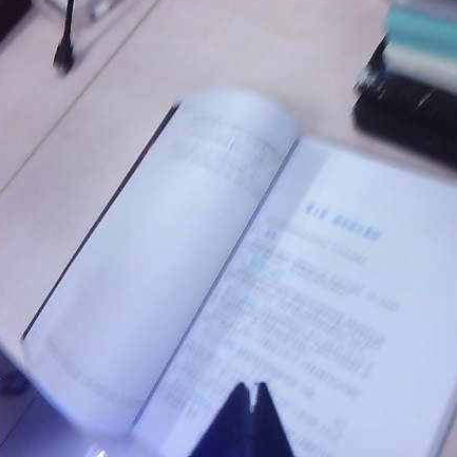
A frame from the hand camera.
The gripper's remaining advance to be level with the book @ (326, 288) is 19.5 cm.
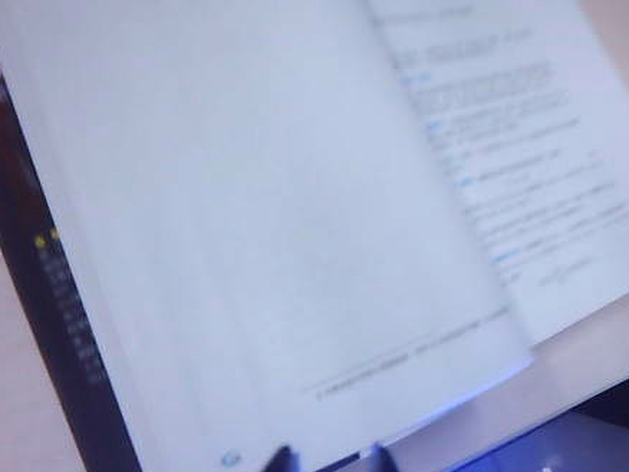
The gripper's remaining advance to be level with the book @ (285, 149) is 15.6 cm.
